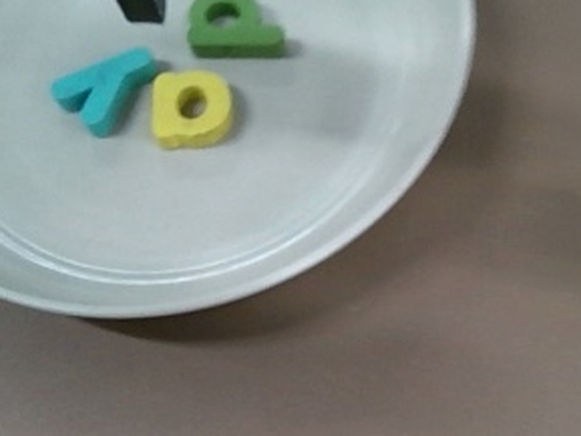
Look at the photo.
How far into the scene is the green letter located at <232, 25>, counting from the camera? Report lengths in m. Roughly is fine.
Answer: It's roughly 0.27 m from the lens.
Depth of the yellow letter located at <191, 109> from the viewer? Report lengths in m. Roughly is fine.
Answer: Somewhere near 0.26 m.
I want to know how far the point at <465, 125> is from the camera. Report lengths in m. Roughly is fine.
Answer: 0.25 m.
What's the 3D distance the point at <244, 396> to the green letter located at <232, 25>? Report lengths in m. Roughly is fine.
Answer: About 0.12 m.
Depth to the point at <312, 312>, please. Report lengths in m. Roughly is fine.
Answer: Approximately 0.23 m.
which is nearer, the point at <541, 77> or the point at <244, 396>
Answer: The point at <244, 396> is nearer.
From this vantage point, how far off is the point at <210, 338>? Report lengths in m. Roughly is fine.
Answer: That's 0.23 m.
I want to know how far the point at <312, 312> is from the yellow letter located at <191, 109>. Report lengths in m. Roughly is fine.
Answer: Estimated: 0.08 m.
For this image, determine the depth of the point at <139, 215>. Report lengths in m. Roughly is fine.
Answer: It's 0.24 m away.
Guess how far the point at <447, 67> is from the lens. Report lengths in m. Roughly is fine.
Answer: The depth is 0.24 m.
